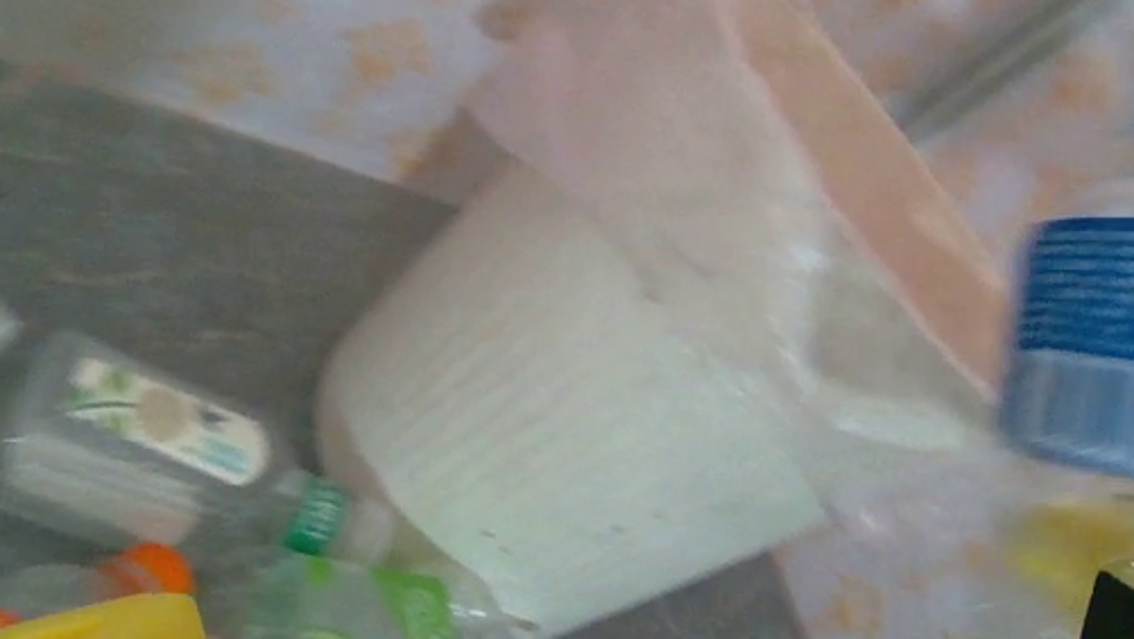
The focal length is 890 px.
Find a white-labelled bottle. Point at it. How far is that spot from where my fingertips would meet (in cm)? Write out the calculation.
Where the fingertips would meet: at (640, 617), depth ≈ 9.4 cm
White-labelled bottle: at (121, 454), depth ≈ 32.7 cm
Forward = object depth − fingertip depth = 32.7 − 9.4 = 23.3 cm
Right of the fingertips ≈ -18.9 cm
Down from the fingertips ≈ 2.7 cm
Distance = √(forward² + right² + down²) = √(23.3² + (-18.9)² + 2.7²) = 30.1 cm
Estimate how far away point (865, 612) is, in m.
0.73
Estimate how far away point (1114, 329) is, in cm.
15.8
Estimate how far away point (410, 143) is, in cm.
61.9
